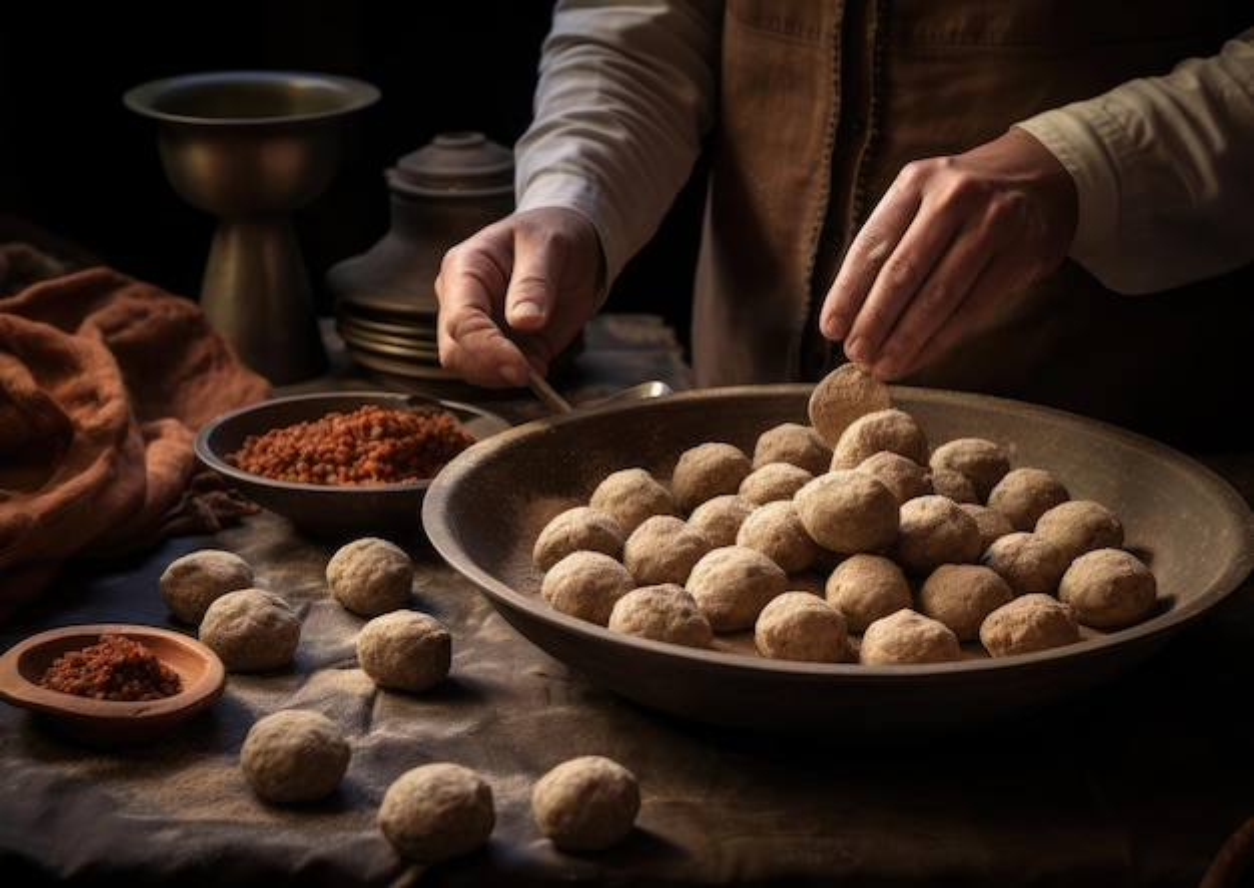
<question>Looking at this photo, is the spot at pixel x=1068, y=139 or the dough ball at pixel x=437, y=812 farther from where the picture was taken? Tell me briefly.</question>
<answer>The farther one is the spot at pixel x=1068, y=139.</answer>
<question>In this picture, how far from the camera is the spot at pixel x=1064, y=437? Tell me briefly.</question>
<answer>That's 1.20 m.</answer>
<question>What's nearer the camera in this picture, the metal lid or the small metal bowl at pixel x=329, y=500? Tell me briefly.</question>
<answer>Going with the small metal bowl.</answer>
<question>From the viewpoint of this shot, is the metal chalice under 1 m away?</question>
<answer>no</answer>
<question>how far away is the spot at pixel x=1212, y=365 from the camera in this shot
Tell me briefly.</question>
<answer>Roughly 1.34 m from the viewpoint.</answer>
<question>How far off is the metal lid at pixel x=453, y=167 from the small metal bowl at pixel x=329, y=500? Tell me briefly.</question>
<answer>That's roughly 0.37 m.</answer>
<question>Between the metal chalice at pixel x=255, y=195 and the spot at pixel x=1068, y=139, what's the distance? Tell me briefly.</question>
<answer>Roughly 0.53 m.</answer>
